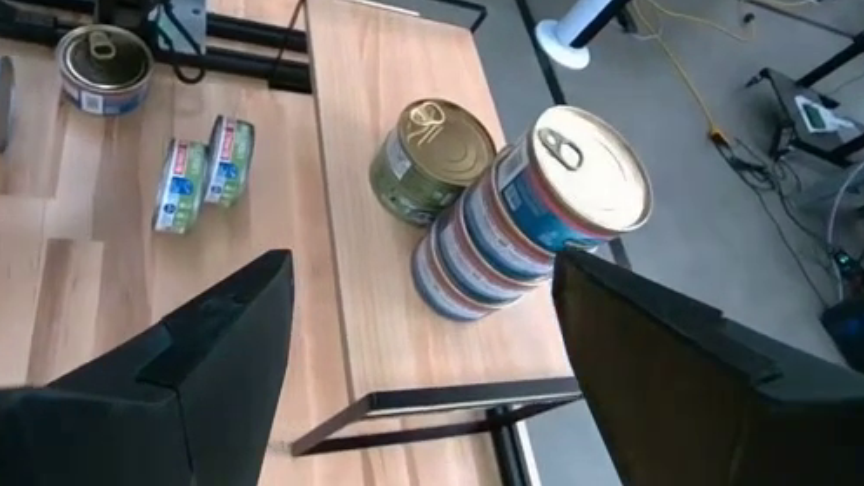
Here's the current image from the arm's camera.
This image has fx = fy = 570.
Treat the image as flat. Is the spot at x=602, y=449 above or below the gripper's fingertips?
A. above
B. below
B

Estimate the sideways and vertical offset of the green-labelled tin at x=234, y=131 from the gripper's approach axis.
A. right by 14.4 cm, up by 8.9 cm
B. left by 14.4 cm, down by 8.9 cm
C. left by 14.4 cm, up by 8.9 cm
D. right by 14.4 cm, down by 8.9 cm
B

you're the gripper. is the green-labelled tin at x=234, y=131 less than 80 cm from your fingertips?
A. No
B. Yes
B

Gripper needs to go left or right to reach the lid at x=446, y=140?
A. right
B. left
A

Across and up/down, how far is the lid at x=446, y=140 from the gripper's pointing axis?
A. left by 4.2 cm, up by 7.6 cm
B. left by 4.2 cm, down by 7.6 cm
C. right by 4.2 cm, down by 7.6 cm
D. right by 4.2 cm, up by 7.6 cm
C

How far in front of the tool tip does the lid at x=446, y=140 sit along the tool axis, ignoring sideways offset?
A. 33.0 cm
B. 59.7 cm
A

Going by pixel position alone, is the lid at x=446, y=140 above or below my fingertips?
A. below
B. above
B

